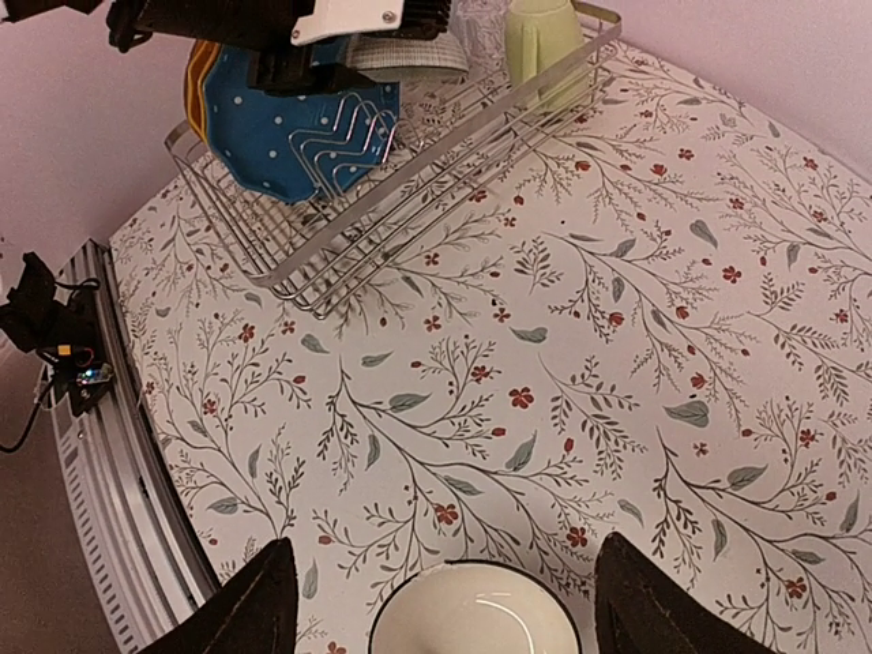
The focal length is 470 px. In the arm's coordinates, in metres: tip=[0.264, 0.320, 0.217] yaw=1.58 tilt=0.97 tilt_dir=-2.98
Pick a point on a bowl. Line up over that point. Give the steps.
Bowl: at (465, 606)
Where the gripper would land: (516, 561)
Error right in the picture ≈ -0.034 m
Error up in the picture ≈ -0.029 m
Picture right, in the arm's axes = (cos(yaw), sin(yaw)) = (cos(1.58), sin(1.58)) = (-0.009, 1.000)
Picture up, in the arm's axes = (-sin(yaw), cos(yaw)) = (-1.000, -0.009)
Move = error right · picture right + error up · picture up = -0.034 · (-0.009, 1.000) + (-0.029) · (-1.000, -0.009) = (0.029, -0.034) m
Goal = tip + move = (0.264, 0.320) + (0.029, -0.034) = (0.293, 0.286) m
Distance to move = √(0.029² + (-0.034)²) = 0.045 m
Lined up to begin with (within 0.02 m)? 0.045 ≥ 0.02, so no
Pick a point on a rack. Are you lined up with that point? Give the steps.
Rack: at (468, 126)
Where the gripper would land: (516, 561)
Error right in the picture ≈ 0.005 m (measured parallel to the ground, though from here the point appears left of the landing spot)
Error up in the picture ≈ 0.273 m
Picture right, in the arm's axes = (cos(yaw), sin(yaw)) = (cos(1.58), sin(1.58)) = (-0.009, 1.000)
Picture up, in the arm's axes = (-sin(yaw), cos(yaw)) = (-1.000, -0.009)
Move = error right · picture right + error up · picture up = 0.005 · (-0.009, 1.000) + 0.273 · (-1.000, -0.009) = (-0.273, 0.003) m
Goal = tip + move = (0.264, 0.320) + (-0.273, 0.003) = (-0.009, 0.323) m
Distance to move = √((-0.273)² + 0.003²) = 0.273 m
Lined up (within 0.02 m)? 0.273 ≥ 0.02, so no
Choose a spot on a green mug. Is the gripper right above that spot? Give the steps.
Green mug: at (542, 27)
Where the gripper would land: (516, 561)
Error right in the picture ≈ 0.082 m
Error up in the picture ≈ 0.390 m
Picture right, in the arm's axes = (cos(yaw), sin(yaw)) = (cos(1.58), sin(1.58)) = (-0.009, 1.000)
Picture up, in the arm's axes = (-sin(yaw), cos(yaw)) = (-1.000, -0.009)
Move = error right · picture right + error up · picture up = 0.082 · (-0.009, 1.000) + 0.390 · (-1.000, -0.009) = (-0.391, 0.078) m
Goal = tip + move = (0.264, 0.320) + (-0.391, 0.078) = (-0.127, 0.398) m
Distance to move = √((-0.391)² + 0.078²) = 0.399 m
Lined up (within 0.02 m)? 0.399 ≥ 0.02, so no
